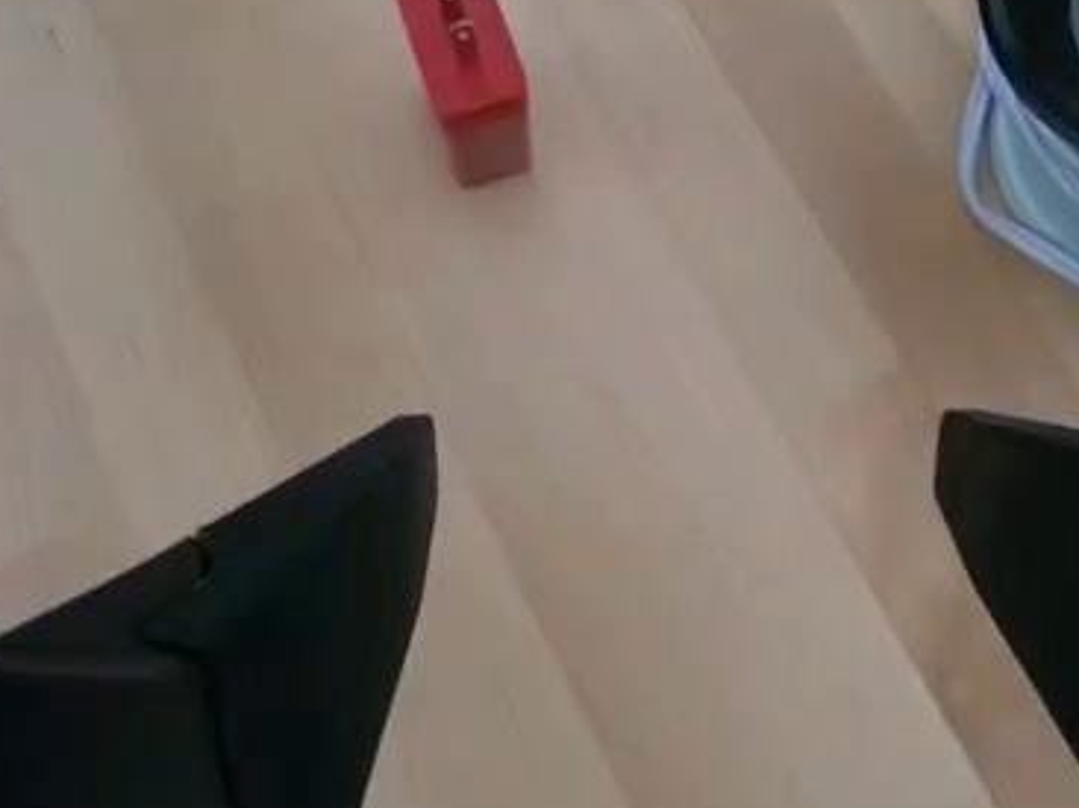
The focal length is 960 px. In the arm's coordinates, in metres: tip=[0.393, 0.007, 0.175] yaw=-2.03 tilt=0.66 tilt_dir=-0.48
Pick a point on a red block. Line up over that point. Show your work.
Red block: at (468, 60)
Spot straight below the gripper: (641, 544)
Gap right in the picture: about -0.050 m
Gap up in the picture: about 0.131 m
Picture right, in the arm's axes = (cos(yaw), sin(yaw)) = (cos(-2.03), sin(-2.03)) = (-0.443, -0.896)
Picture up, in the arm's axes = (-sin(yaw), cos(yaw)) = (0.896, -0.443)
Move = gap right * picture right + gap up * picture up = -0.050 * (-0.443, -0.896) + 0.131 * (0.896, -0.443) = (0.140, -0.013) m
New position = tip + move = (0.393, 0.007) + (0.140, -0.013) = (0.533, -0.006) m
Length of the move = sqrt(0.140^2 + (-0.013)^2) = 0.141 m
Lined up already (within 0.02 m)? 0.141 >= 0.02, so no
